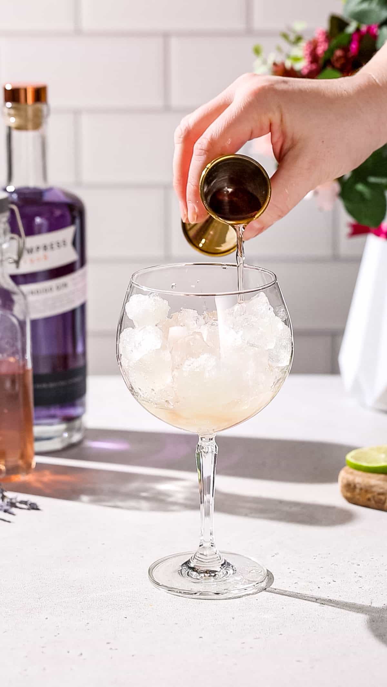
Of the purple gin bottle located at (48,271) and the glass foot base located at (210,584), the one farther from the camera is the purple gin bottle.
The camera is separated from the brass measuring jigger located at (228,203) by 82 cm.
